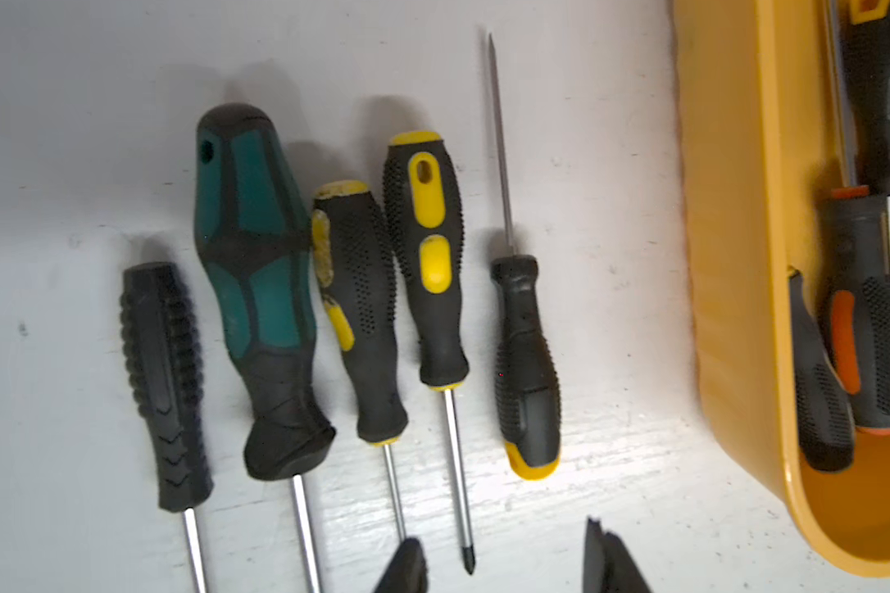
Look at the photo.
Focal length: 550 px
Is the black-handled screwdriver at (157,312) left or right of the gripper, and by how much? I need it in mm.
Left 105 millimetres
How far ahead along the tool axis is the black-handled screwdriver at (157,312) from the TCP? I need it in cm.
7.7 centimetres
